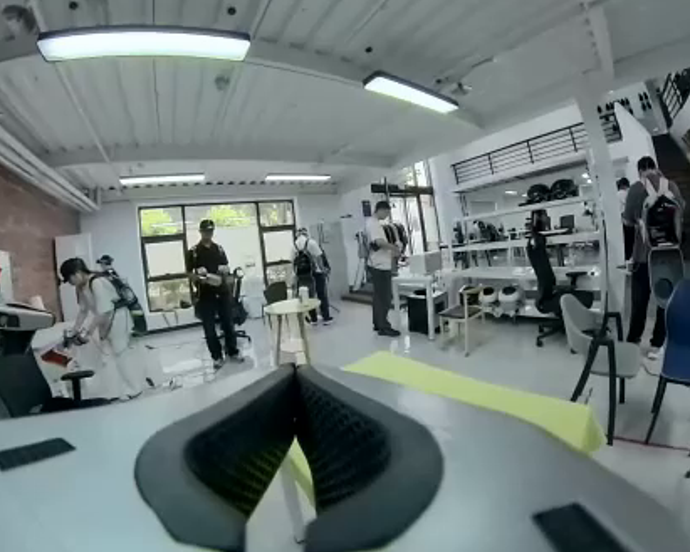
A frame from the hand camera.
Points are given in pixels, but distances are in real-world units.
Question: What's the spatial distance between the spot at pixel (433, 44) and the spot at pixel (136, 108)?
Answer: 3.27 metres

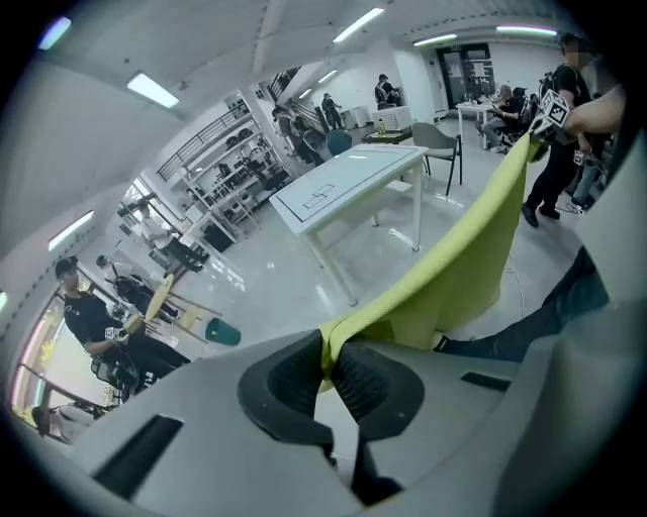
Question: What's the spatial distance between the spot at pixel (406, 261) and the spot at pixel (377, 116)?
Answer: 2.04 metres

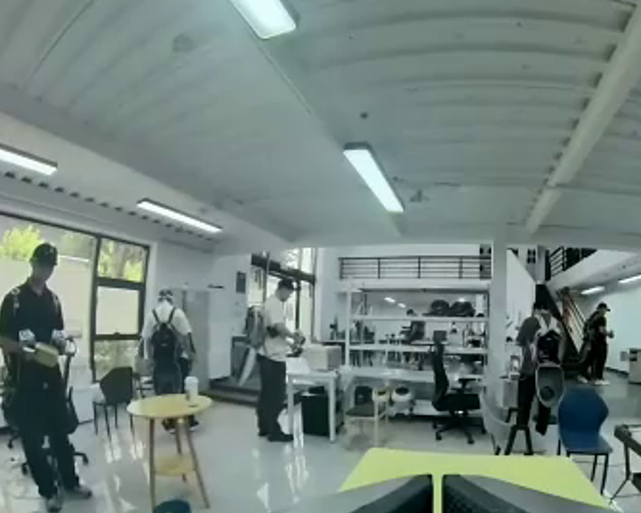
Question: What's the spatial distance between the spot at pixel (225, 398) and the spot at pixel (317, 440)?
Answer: 2.89 metres

